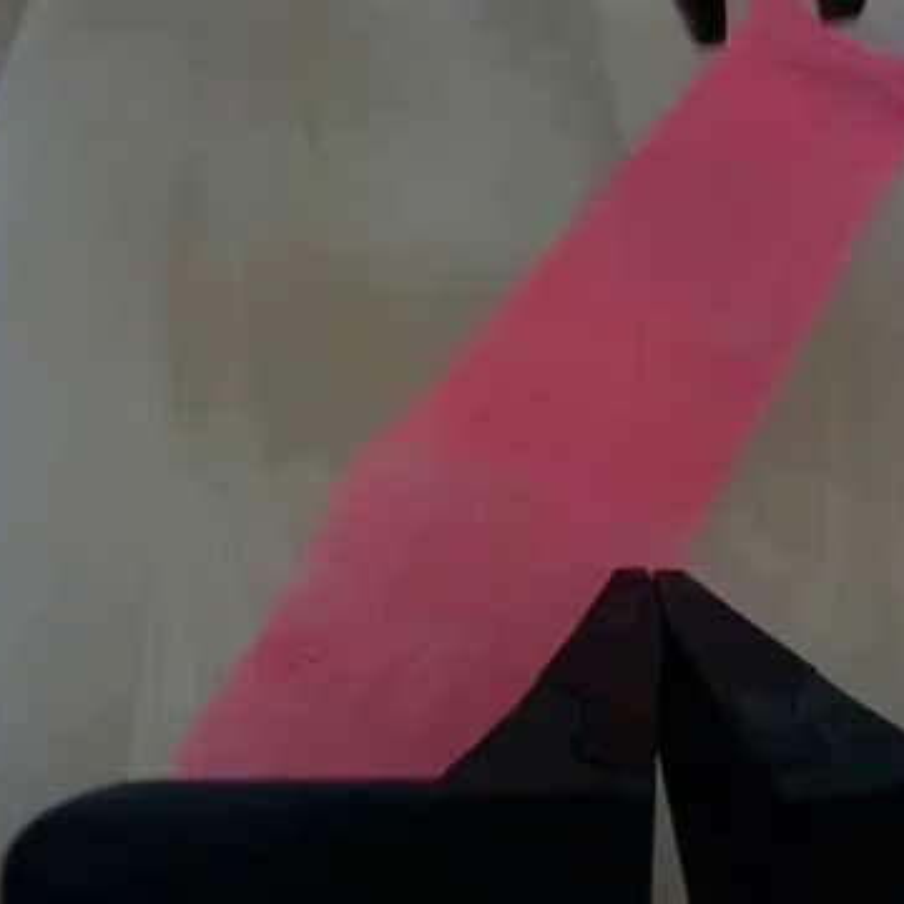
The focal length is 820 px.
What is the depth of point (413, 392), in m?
0.134
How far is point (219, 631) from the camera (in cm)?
11.2
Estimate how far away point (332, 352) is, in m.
0.136
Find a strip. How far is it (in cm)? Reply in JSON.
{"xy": [538, 480], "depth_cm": 12.9}
